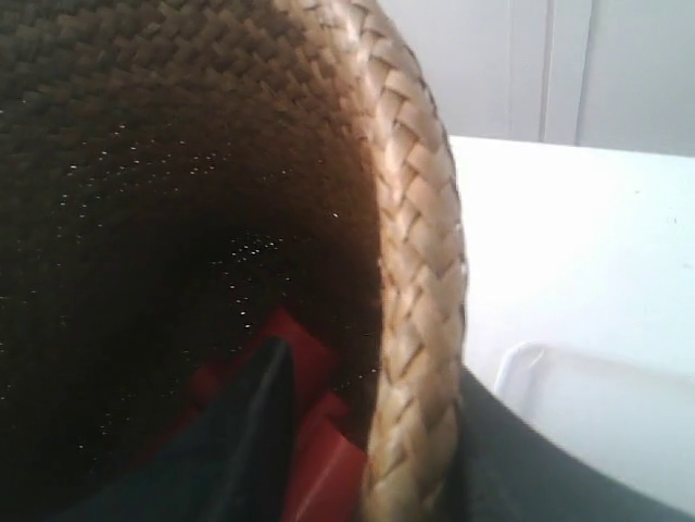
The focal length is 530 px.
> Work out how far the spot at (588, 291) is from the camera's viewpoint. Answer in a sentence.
From the lens, the spot at (588, 291) is about 41.9 centimetres away.
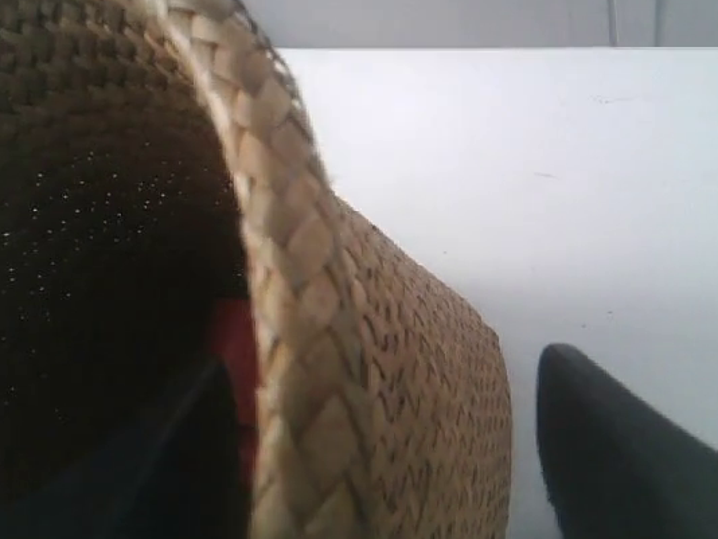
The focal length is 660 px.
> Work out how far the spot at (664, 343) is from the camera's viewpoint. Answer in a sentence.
From the lens, the spot at (664, 343) is about 28.2 centimetres away.
